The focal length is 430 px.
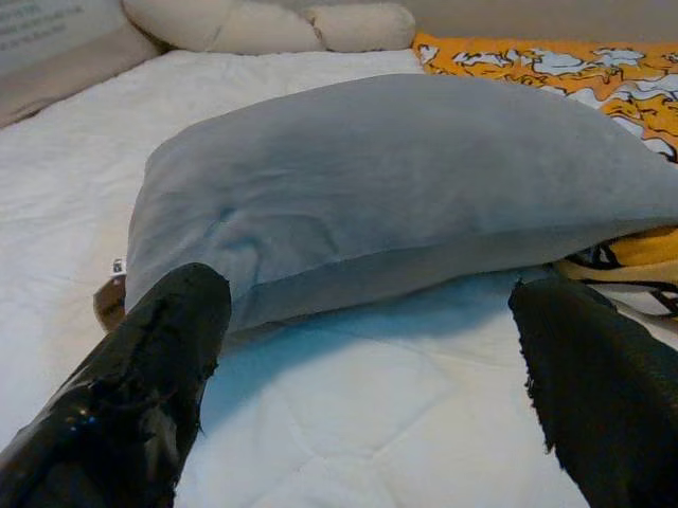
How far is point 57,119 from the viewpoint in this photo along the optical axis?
0.732 metres

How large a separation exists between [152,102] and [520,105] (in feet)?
2.265

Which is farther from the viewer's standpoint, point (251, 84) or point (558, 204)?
point (251, 84)

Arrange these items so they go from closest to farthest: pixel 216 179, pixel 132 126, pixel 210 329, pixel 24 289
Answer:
pixel 210 329 → pixel 216 179 → pixel 24 289 → pixel 132 126

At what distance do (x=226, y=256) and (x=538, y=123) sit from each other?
0.234 meters

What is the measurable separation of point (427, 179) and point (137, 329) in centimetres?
22.5

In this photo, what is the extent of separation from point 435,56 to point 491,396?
0.864m

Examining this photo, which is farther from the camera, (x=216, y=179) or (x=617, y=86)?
(x=617, y=86)

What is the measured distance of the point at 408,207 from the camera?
0.267 metres

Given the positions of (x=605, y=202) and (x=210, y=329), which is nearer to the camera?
(x=210, y=329)

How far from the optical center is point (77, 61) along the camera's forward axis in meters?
0.885

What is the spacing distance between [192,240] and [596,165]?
0.269 meters

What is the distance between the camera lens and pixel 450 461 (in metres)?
0.265

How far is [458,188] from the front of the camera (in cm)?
27.2

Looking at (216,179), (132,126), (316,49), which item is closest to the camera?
(216,179)

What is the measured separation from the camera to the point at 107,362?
0.064 metres

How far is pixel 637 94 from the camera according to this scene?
75.6 centimetres

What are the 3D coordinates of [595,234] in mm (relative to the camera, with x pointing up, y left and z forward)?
(11, -184, 306)

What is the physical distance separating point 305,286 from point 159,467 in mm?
207

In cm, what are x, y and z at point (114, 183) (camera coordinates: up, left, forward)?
(8.3, 27.2, 53.9)

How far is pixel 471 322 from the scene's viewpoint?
33.9 cm

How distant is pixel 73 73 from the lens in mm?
868

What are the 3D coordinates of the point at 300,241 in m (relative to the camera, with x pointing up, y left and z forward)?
(0.005, 0.021, 0.255)
